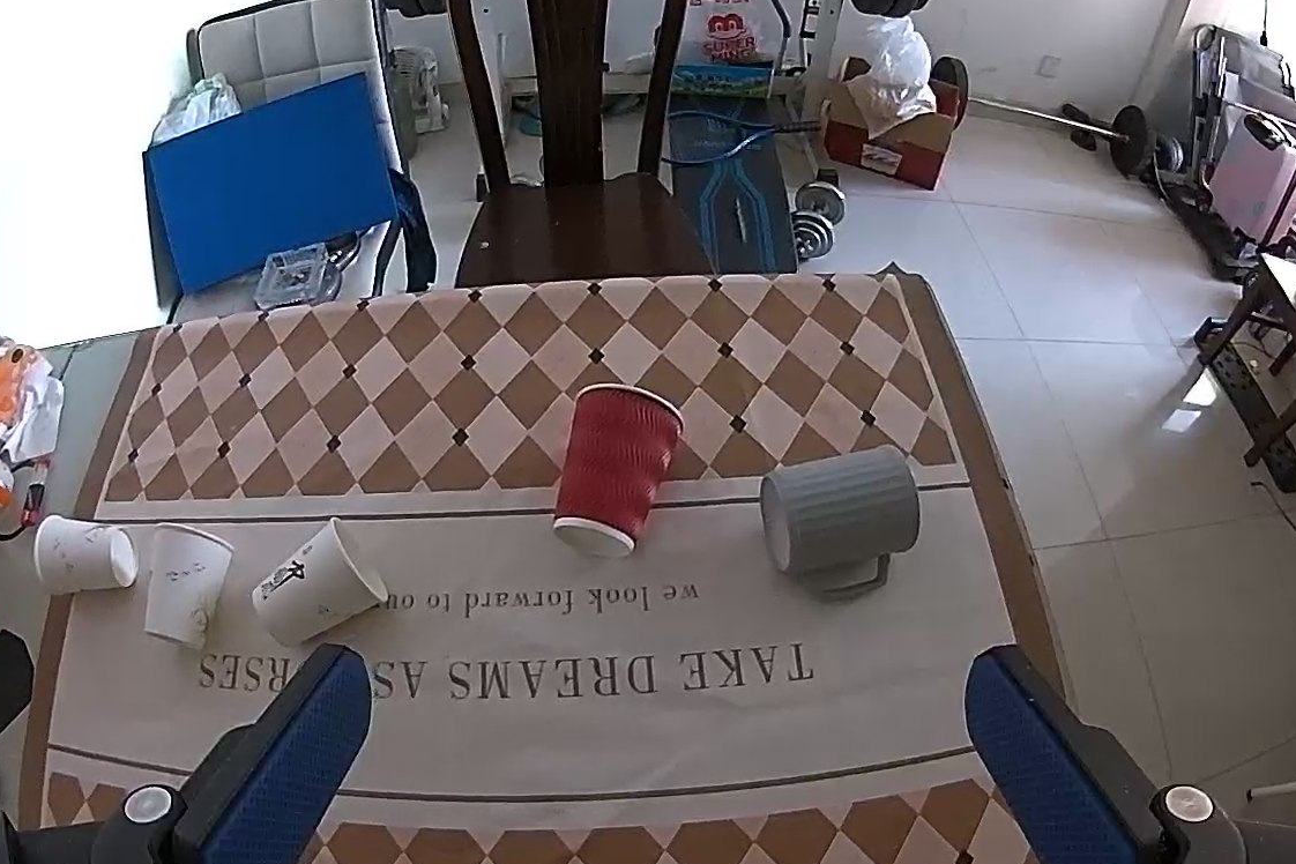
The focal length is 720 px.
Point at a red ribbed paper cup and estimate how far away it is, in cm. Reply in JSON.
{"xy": [615, 466], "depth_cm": 52.9}
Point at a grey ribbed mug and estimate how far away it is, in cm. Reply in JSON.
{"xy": [842, 522], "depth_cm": 50.2}
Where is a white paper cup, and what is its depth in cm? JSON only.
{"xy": [83, 553], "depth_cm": 46.6}
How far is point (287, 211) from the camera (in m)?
1.12
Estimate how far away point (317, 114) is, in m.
1.08
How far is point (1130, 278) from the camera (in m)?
1.95
